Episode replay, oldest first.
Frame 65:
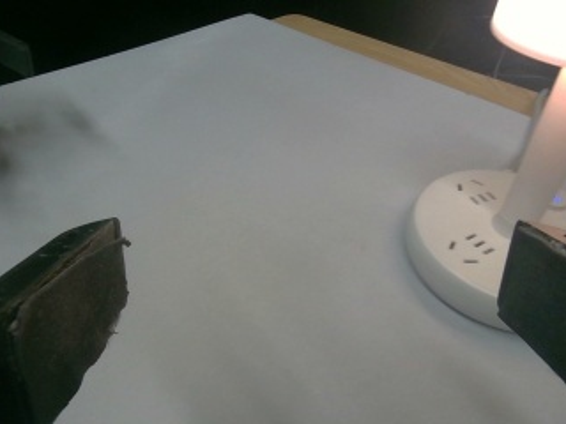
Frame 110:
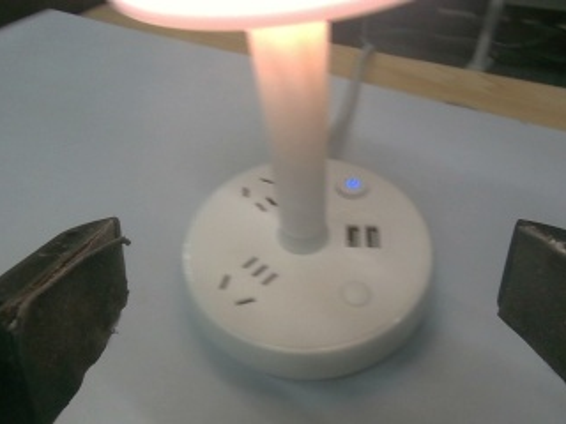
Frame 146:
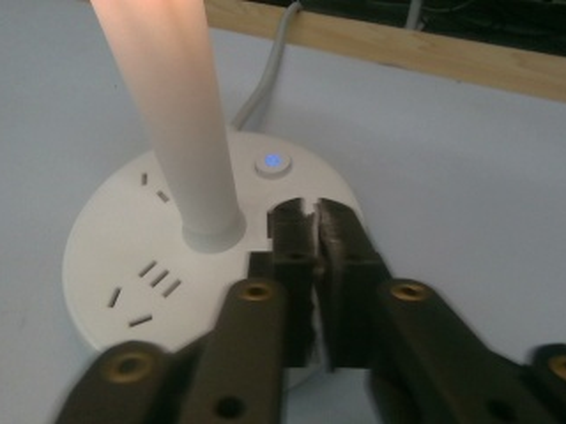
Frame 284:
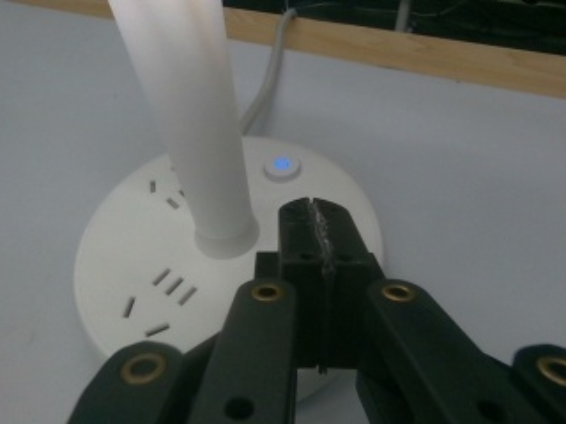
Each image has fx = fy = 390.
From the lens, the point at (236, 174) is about 0.114 m away.
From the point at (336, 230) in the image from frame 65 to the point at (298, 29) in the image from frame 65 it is 0.449 m.
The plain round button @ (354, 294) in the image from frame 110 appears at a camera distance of 0.158 m.
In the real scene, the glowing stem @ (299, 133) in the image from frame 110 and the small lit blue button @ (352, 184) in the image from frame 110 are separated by 0.080 m, point to point.
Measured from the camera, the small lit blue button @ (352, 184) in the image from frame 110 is 0.200 m away.
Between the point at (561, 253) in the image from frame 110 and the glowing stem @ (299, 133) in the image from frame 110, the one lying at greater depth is the glowing stem @ (299, 133) in the image from frame 110.
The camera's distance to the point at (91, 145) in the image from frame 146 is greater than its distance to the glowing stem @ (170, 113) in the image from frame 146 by 0.130 m.
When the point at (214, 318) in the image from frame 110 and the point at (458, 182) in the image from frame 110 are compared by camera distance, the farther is the point at (458, 182) in the image from frame 110.
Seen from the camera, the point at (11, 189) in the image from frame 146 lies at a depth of 0.202 m.
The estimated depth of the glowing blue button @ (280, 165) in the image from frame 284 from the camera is 0.165 m.
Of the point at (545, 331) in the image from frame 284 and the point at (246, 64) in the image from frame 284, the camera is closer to the point at (545, 331) in the image from frame 284.
